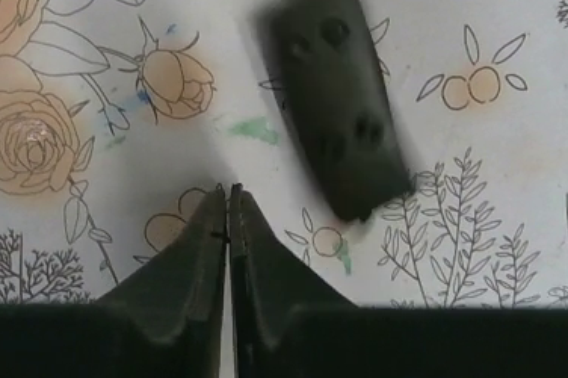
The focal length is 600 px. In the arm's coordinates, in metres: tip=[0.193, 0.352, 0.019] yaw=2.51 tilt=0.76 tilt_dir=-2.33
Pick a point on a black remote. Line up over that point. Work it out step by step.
Black remote: at (331, 76)
Going straight down, the gripper lands at: (226, 201)
Gap right in the picture ≈ 0.025 m
Gap up in the picture ≈ 0.032 m
Picture right, in the arm's axes = (cos(yaw), sin(yaw)) = (cos(2.51), sin(2.51)) = (-0.807, 0.590)
Picture up, in the arm's axes = (-sin(yaw), cos(yaw)) = (-0.590, -0.807)
Move = gap right * picture right + gap up * picture up = 0.025 * (-0.807, 0.590) + 0.032 * (-0.590, -0.807) = (-0.039, -0.011) m
Goal = tip + move = (0.193, 0.352) + (-0.039, -0.011) = (0.154, 0.341) m
Length of the move = sqrt((-0.039)^2 + (-0.011)^2) = 0.041 m
Lined up already (within 0.02 m)? 0.041 >= 0.02, so no
